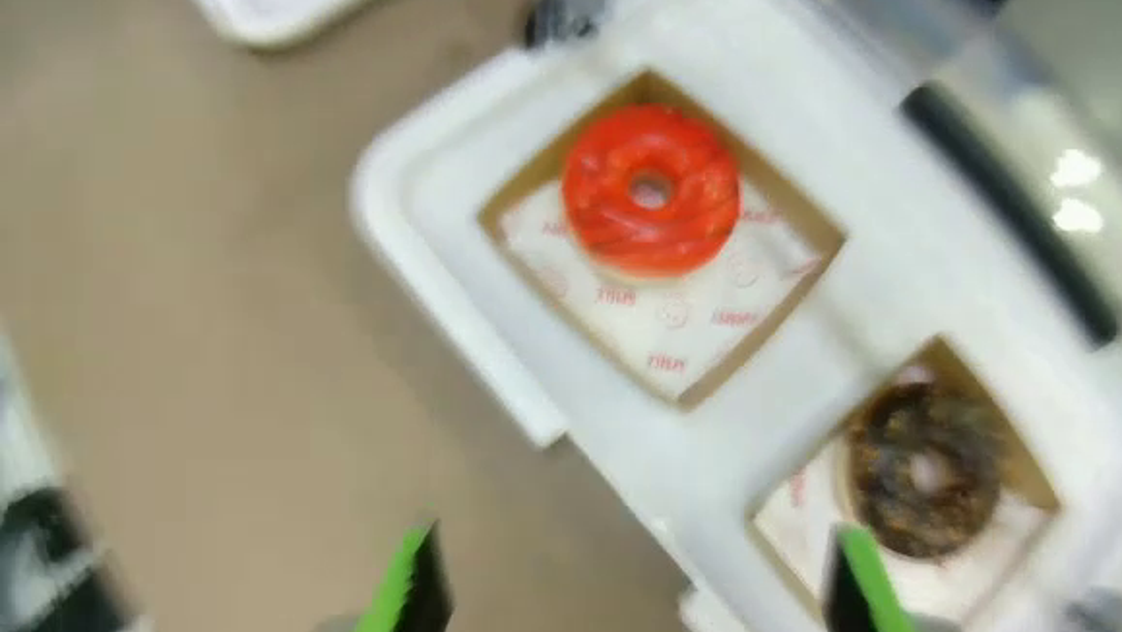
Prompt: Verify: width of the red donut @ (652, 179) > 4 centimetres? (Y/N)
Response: Y

